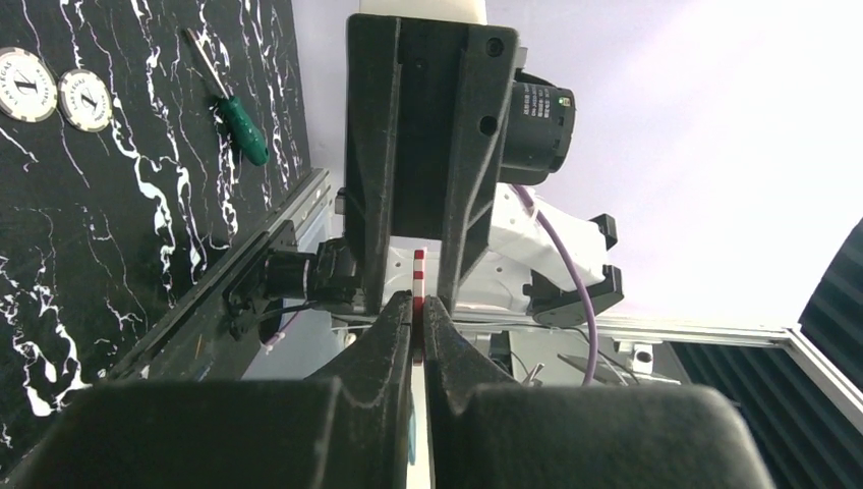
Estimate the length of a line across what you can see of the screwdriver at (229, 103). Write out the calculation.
Real span ≈ 15.1 cm
Edge pixels: (189, 29), (263, 164)
Apparent span = √((263 − 189)² + (164 − 29)²) = 154 px
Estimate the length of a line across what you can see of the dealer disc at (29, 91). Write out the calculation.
Real span ≈ 3.9 cm
Edge pixels: (29, 52), (29, 121)
Apparent span = 121 − 52 = 69 px
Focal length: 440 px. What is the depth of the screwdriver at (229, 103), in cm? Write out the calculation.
Depth = focal length × real span ÷ apparent span = 440 × 15.1 ÷ 154 = 43.1 cm
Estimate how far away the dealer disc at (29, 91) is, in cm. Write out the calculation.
Depth = focal length × real span ÷ apparent span = 440 × 3.9 ÷ 69 = 24.9 cm
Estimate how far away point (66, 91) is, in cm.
27.3
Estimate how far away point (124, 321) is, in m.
0.335
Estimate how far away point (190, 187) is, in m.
0.411
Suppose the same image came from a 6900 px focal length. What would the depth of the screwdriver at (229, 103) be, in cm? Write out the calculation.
Depth = focal length × real span ÷ apparent span = 6900 × 15.1 ÷ 154 = 676.6 cm
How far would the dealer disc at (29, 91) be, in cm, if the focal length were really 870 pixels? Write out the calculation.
Depth = focal length × real span ÷ apparent span = 870 × 3.9 ÷ 69 = 49.2 cm
